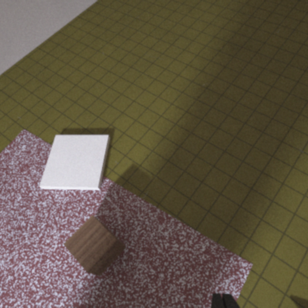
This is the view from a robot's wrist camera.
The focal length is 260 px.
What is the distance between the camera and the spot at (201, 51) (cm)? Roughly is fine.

~38 cm

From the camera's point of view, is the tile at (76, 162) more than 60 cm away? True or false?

False

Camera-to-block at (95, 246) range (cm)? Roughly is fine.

~23 cm

